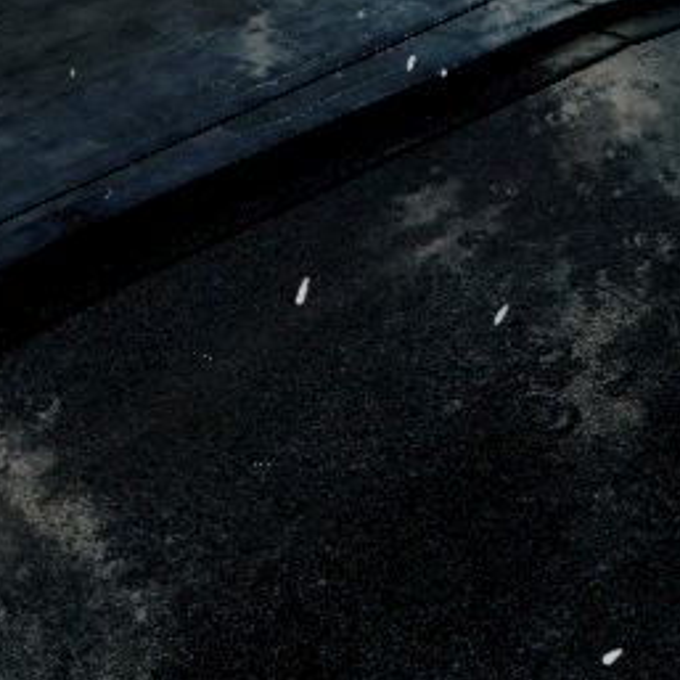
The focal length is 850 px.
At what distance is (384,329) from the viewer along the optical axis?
464 cm

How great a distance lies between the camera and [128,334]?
15.4ft

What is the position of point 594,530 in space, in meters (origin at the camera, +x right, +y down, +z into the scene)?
(0.97, 0.72, 3.65)

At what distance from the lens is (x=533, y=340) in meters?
4.53

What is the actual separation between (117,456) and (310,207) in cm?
233

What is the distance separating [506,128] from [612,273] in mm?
1889

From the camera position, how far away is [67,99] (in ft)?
22.0

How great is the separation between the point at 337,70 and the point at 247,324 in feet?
9.81

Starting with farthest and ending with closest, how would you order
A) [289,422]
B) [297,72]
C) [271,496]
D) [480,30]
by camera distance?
1. [480,30]
2. [297,72]
3. [289,422]
4. [271,496]

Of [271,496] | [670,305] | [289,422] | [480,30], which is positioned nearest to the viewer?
[271,496]

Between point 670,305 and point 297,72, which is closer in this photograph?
point 670,305

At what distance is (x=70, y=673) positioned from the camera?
127 inches

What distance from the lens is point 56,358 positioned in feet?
15.0

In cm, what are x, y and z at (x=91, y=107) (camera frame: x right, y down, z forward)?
(-204, -192, 654)

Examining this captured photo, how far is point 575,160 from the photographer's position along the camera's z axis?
5.92 m

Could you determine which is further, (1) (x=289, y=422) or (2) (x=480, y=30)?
(2) (x=480, y=30)

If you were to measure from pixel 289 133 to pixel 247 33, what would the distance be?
90.0 inches

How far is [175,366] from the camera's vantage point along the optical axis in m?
4.48

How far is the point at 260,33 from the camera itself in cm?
759

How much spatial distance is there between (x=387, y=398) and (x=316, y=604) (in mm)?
1147

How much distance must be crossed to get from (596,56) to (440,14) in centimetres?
141

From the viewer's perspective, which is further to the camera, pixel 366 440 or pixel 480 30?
pixel 480 30

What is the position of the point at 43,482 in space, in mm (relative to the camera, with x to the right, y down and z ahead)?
(-1387, 642, 3911)
